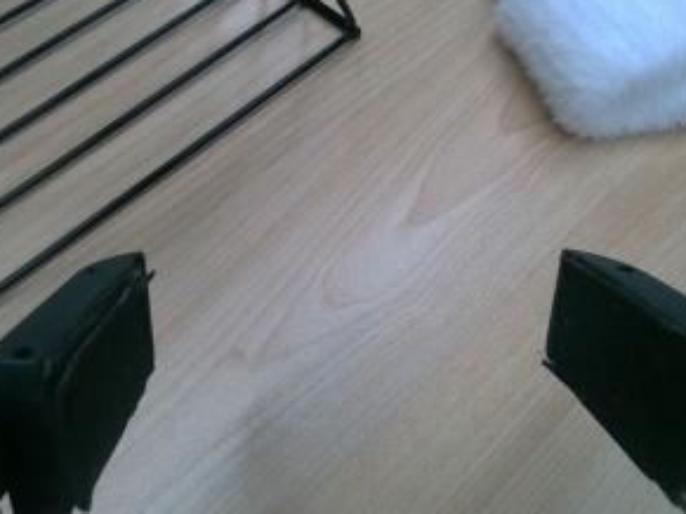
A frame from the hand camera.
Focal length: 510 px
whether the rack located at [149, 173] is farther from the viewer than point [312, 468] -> yes
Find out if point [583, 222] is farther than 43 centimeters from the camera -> no
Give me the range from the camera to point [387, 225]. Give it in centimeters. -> 19 centimeters
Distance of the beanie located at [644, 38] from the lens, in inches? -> 7 inches
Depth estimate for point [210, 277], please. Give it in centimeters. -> 18 centimeters
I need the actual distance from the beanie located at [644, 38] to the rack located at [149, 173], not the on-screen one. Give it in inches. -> 7 inches
